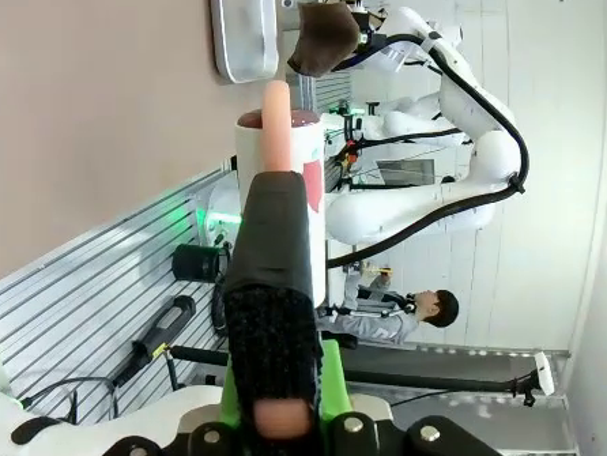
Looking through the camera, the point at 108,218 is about 0.567 meters away.
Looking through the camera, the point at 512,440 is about 3.165 meters away.
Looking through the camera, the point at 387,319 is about 2.945 meters away.
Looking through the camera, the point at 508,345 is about 4.109 meters away.
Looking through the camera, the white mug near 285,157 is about 0.194 meters away.
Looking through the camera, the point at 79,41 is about 0.482 meters away.
